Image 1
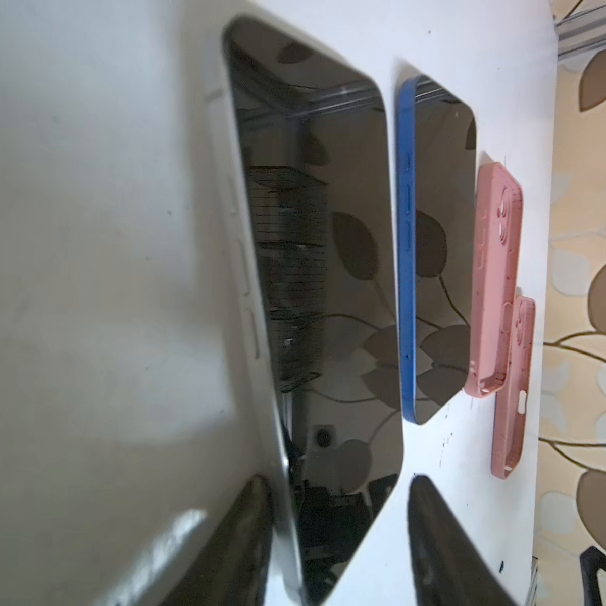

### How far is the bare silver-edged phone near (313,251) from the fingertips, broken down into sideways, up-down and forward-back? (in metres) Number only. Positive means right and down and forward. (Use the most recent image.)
[-0.007, -0.057, +0.032]

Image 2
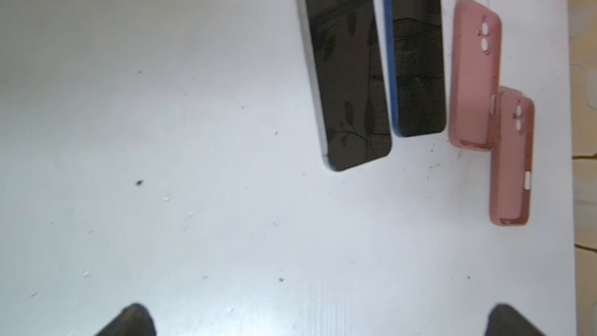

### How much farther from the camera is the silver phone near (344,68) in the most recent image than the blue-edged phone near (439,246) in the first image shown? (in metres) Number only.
0.109

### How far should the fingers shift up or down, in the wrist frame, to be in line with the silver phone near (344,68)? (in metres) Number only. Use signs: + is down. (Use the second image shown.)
-0.007

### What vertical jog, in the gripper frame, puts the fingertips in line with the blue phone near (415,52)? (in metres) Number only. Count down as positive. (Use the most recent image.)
-0.006

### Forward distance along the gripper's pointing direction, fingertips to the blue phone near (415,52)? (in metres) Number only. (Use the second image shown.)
0.255

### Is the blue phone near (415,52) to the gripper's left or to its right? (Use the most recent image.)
right

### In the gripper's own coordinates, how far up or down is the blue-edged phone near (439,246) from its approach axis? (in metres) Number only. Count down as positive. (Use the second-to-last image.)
-0.038

